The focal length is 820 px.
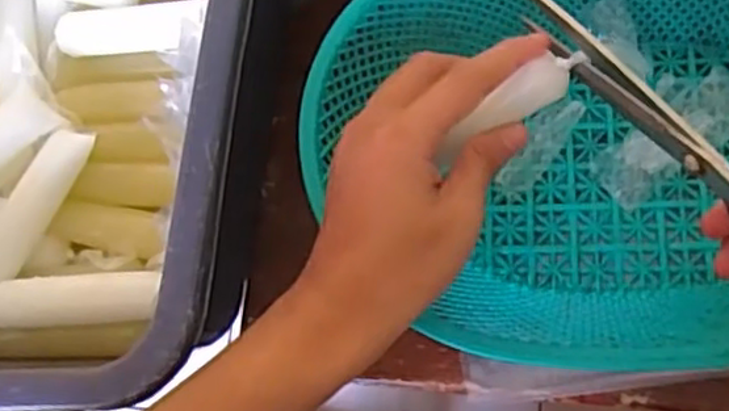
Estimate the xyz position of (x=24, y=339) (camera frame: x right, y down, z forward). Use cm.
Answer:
(-19.3, 7.5, 48.7)

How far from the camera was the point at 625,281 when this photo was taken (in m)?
0.46

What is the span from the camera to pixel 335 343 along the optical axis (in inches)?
13.27

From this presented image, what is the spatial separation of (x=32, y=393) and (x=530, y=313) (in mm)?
240

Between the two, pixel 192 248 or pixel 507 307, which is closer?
pixel 192 248

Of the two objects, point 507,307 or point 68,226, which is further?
point 68,226

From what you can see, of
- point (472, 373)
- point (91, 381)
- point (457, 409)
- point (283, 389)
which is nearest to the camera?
point (283, 389)

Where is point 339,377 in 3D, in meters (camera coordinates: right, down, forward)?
(-0.010, 0.069, 0.339)

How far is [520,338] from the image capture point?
1.282ft

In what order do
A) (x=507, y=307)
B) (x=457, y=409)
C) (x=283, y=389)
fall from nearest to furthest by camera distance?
1. (x=283, y=389)
2. (x=507, y=307)
3. (x=457, y=409)

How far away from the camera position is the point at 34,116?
0.48 metres

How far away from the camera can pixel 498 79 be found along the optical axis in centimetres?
33.9

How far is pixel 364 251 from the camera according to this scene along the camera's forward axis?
33.3 centimetres

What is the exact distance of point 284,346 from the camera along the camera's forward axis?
34.4cm

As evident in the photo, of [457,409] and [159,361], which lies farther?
[457,409]

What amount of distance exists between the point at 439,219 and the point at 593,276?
0.552 feet

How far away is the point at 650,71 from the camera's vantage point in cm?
47.9

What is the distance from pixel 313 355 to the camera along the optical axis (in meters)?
0.34

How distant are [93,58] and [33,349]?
17.6cm

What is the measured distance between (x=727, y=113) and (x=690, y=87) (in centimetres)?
2.6

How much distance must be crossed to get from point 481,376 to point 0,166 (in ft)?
0.97

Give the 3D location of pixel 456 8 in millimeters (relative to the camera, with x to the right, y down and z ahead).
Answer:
(52, -112, 457)

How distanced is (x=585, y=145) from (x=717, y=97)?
0.08 m
